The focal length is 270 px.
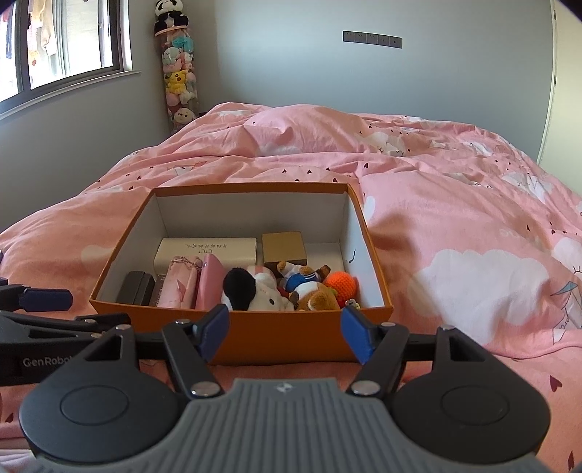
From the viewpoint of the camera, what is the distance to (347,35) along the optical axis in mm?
1483

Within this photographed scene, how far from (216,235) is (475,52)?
221.2 centimetres

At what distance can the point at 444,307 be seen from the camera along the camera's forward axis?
237mm

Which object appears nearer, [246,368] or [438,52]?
[246,368]

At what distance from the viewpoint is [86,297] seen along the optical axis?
11.19 inches

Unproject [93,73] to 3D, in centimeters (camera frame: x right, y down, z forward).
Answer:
(-125.7, -112.9, 118.0)

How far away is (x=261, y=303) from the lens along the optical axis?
27.3 cm

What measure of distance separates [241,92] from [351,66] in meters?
0.88

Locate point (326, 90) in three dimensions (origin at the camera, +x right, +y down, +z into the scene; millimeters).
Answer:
(299, -1153, 1789)

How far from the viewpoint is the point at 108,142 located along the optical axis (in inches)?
55.11

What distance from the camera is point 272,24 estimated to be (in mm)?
1529

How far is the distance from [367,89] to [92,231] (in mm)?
1985

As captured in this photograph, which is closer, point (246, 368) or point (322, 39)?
point (246, 368)

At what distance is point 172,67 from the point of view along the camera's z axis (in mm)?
1633

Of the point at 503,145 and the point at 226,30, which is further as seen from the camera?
the point at 226,30

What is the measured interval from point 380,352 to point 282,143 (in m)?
0.72

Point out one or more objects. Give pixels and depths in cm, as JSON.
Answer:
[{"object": "orange box", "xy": [291, 338], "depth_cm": 24.1}, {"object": "pink duvet", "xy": [454, 203], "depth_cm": 34.0}]

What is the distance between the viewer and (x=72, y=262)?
0.901 ft
